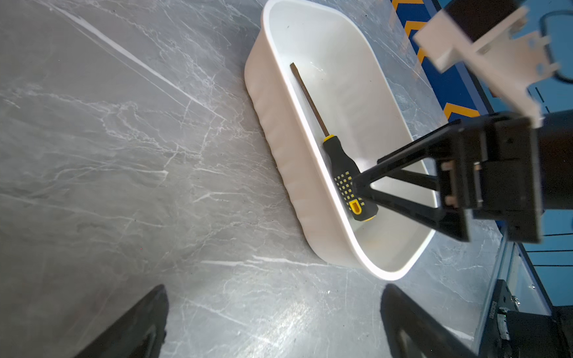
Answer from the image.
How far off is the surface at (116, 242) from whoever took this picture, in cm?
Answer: 13
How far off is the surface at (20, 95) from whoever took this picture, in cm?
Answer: 12
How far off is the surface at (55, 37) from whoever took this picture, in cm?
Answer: 14
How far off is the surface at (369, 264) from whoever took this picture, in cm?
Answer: 16
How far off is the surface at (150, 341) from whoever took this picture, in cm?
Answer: 8
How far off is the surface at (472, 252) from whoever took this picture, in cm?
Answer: 43
